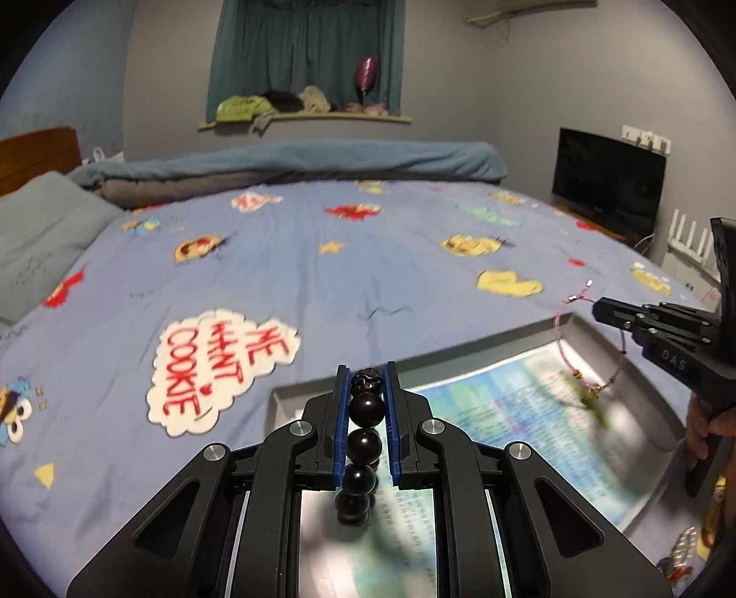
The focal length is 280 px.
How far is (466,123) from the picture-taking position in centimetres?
202.9

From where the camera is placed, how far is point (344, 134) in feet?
6.136

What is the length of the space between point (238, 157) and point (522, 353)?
0.994 meters

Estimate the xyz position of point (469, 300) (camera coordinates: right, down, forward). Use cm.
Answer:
(12.1, -0.5, 32.4)

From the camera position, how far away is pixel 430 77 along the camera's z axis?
5.672 ft

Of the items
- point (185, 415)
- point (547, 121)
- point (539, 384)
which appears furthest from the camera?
point (547, 121)

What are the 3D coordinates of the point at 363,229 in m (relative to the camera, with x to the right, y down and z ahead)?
(-0.008, -0.139, 0.520)

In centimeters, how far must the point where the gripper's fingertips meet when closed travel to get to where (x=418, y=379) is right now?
9.2

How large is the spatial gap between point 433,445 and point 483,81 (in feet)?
9.276

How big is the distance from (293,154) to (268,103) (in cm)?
120.4

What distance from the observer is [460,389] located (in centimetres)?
21.2

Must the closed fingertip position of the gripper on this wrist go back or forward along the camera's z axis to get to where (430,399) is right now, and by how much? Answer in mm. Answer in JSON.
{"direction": "forward", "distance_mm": 75}

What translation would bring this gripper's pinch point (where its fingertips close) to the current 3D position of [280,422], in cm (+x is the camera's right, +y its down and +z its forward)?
(-5.9, 4.5, 4.4)

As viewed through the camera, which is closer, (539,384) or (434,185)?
(539,384)

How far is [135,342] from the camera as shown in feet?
0.761

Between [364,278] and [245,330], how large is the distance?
0.164m

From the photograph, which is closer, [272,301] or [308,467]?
[308,467]

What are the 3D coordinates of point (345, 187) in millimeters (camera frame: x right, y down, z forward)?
(-71, -368, 843)

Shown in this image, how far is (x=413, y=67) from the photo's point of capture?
165.8cm

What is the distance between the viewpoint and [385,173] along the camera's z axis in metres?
0.972

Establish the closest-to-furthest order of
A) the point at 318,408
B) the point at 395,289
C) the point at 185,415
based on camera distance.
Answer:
the point at 318,408, the point at 185,415, the point at 395,289

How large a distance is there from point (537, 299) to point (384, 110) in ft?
7.350

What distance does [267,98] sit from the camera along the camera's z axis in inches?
64.76

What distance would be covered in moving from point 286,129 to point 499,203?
167.7 cm

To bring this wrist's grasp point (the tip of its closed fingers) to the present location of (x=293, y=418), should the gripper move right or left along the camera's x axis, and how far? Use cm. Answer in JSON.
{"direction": "left", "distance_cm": 5.4}

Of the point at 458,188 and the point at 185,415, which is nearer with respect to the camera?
the point at 185,415

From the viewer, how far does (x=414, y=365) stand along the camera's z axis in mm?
204
